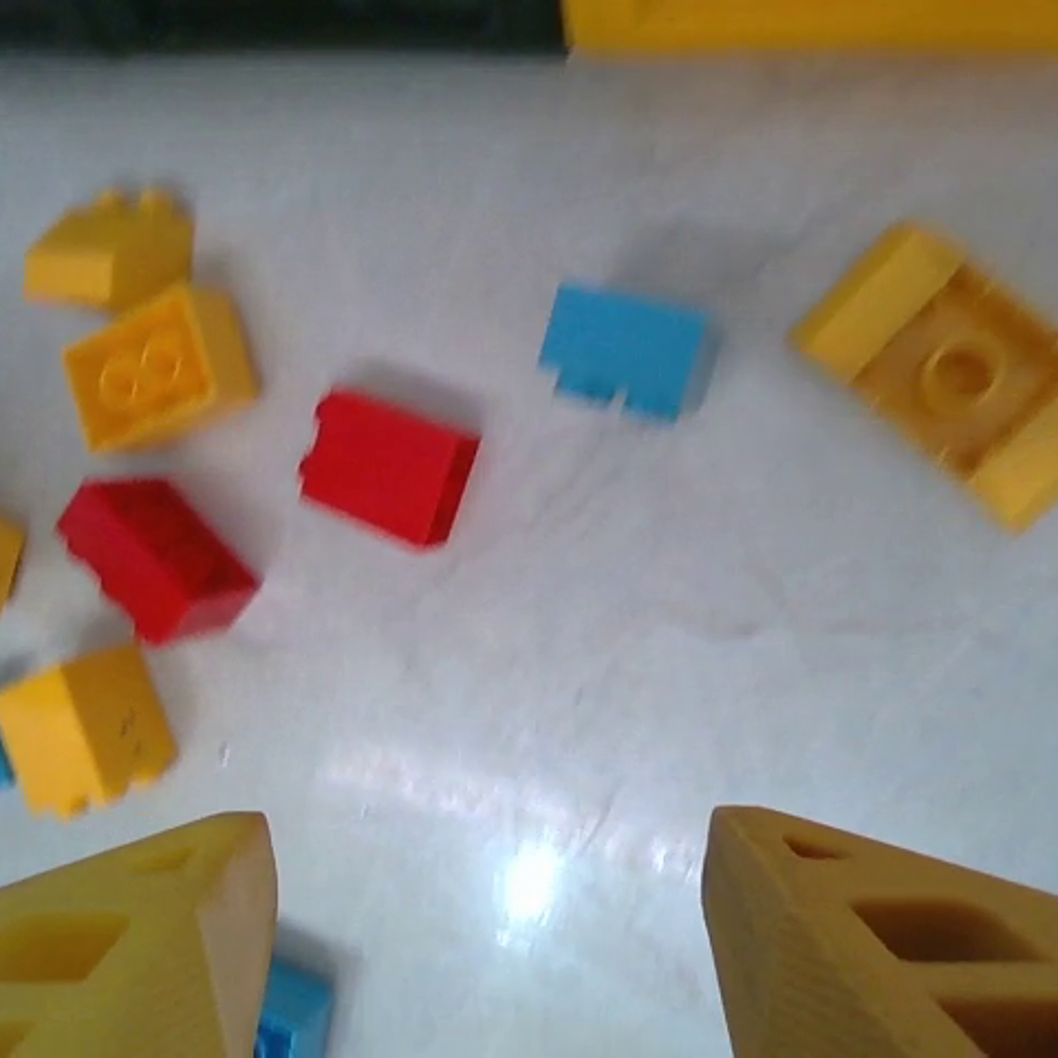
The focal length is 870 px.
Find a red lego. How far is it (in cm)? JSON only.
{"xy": [382, 463], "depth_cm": 21.9}
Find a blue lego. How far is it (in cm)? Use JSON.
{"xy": [611, 342], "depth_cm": 17.9}
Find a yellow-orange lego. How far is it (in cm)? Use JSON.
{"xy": [1008, 406], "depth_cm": 16.4}
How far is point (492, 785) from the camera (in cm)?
23.2
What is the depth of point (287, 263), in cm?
24.2
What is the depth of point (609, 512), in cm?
21.4
